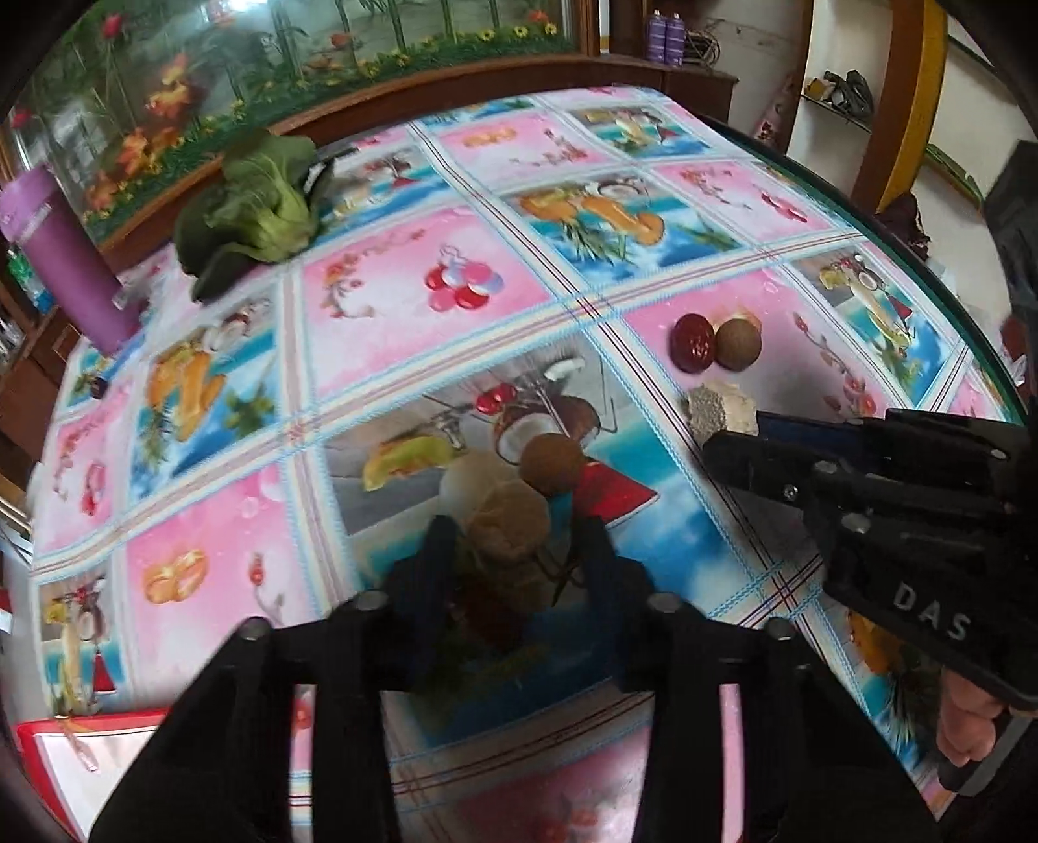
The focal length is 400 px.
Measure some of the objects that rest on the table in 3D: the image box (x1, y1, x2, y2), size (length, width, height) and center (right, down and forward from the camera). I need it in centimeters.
brown round nut: [520, 433, 586, 497]; [1.9, 1.8, 1.9]; [1.1, 1.7, 13.2] cm
brown round nut: [716, 318, 762, 372]; [2.1, 1.8, 1.9]; [9.6, -3.1, 15.5] cm
brown round nut: [669, 313, 716, 374]; [2.4, 1.8, 1.6]; [7.3, -3.2, 15.9] cm

